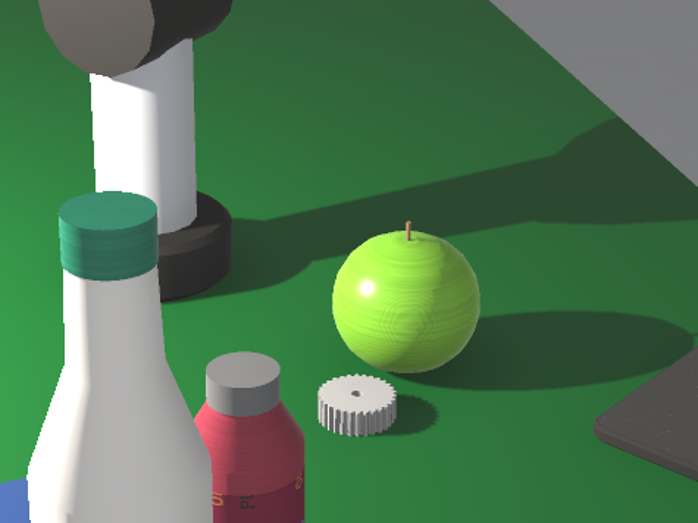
How far from the camera would you say the bottle at 118,419 is?
(A) 53.7 centimetres
(B) 90.1 centimetres
(C) 151.3 centimetres
(A)
How much distance separates the camera from the gear at 356,404?
(A) 40.7 centimetres
(B) 85.1 centimetres
(B)
In this photo, does the spot at 47,110 lie less than 200 centimetres from the point the shot was taken from?
(A) No
(B) Yes
(B)
What depth does the camera see the spot at 663,431 at?
(A) 341.3 centimetres
(B) 41.8 centimetres
(C) 169.4 centimetres
(D) 84.1 centimetres
(D)
If I'm looking through this camera, how far away is the spot at 69,88?
(A) 251.1 centimetres
(B) 485.0 centimetres
(C) 936.7 centimetres
(D) 130.0 centimetres
(D)
